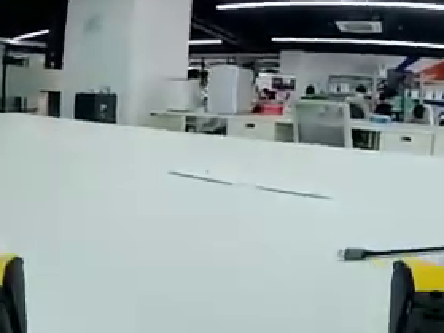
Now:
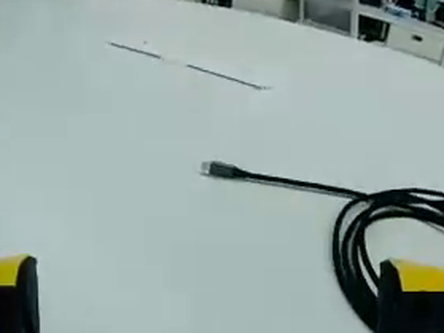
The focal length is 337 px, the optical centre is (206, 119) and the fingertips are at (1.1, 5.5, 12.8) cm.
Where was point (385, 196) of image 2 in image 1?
out of view
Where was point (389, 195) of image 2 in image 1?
out of view
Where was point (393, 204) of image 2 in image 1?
out of view
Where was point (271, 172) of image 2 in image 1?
[389, 249]
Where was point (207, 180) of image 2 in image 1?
[346, 265]
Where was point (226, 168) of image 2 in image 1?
[357, 251]
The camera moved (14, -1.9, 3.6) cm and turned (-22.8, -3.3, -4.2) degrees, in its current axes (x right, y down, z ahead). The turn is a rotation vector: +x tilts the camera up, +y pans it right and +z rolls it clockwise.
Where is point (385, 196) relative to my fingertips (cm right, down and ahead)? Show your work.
Same point in image 1: out of view, so can't triangulate
Estimated depth ≈ 24.6 cm
Right of the camera ≈ 14.9 cm
Down from the camera ≈ 6.4 cm
From the fingertips = (right, down, depth) - fingertips = (14.9, 6.4, 24.6) - (1.1, 5.5, 12.8) = (13.8, 0.9, 11.8) cm
Is that point where the fingertips would close? no
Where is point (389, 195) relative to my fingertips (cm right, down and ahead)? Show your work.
Same point in image 1: out of view, so can't triangulate
Estimated depth ≈ 24.8 cm
Right of the camera ≈ 15.3 cm
Down from the camera ≈ 6.3 cm
From the fingertips = (right, down, depth) - fingertips = (15.3, 6.3, 24.8) - (1.1, 5.5, 12.8) = (14.2, 0.8, 12.0) cm
Is that point where the fingertips would close? no
